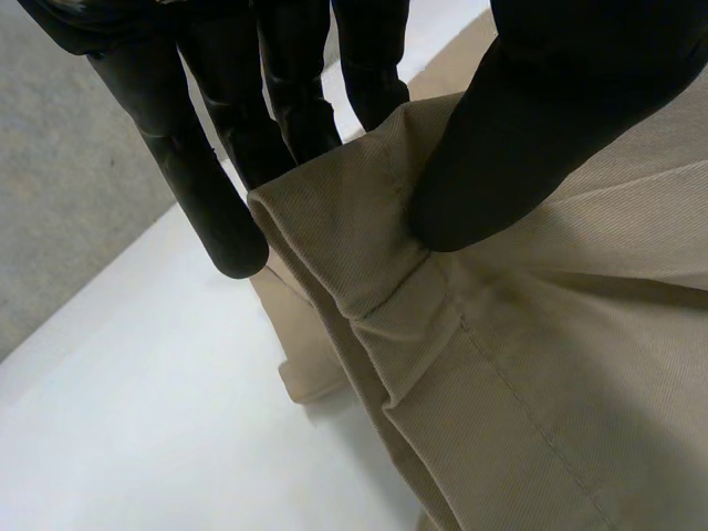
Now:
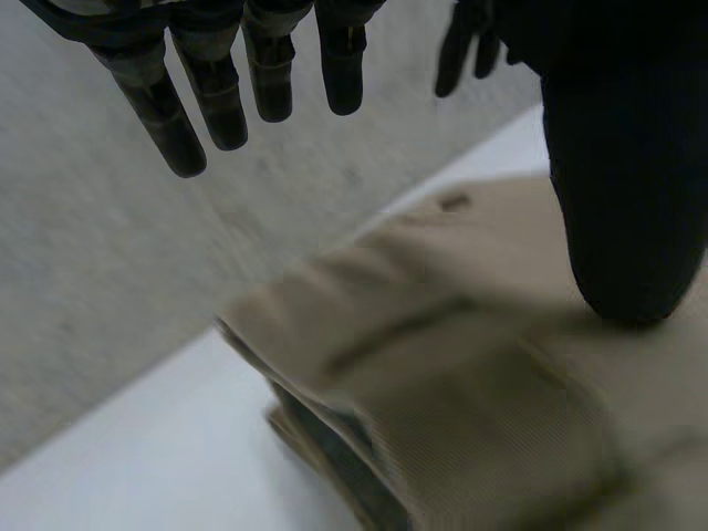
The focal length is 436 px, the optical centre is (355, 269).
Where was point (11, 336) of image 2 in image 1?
[71, 172]
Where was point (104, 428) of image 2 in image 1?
[164, 238]
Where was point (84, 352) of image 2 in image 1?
[130, 182]
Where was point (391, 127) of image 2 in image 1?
out of view
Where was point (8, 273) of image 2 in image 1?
[53, 118]
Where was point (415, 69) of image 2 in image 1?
out of view
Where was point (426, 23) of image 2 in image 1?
out of view
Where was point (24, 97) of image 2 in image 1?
out of view
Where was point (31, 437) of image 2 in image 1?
[107, 250]
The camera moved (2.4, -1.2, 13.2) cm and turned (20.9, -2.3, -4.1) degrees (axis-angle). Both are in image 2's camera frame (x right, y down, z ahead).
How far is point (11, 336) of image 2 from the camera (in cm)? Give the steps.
Same point in image 1: (71, 172)
Lens distortion: small
Without the rotation = (71, 172) rotated by (-20.9, 2.3, 4.1) degrees = (103, 315)
Disparity in x = 103 - 11 = 92 px
Pixels from centre = 103 - 355 = -252 px
Depth = (focal length × move right - pixels from centre × move ahead) / disparity = (436 × 2.4 - (-252) × 13.2) / 92 = (1046.4 - (-3326.4)) / 92 = 4372.8 / 92 = 47.5 cm
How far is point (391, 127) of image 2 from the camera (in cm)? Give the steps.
Same point in image 1: out of view, so can't triangulate
Depth ≈ 67.9 cm
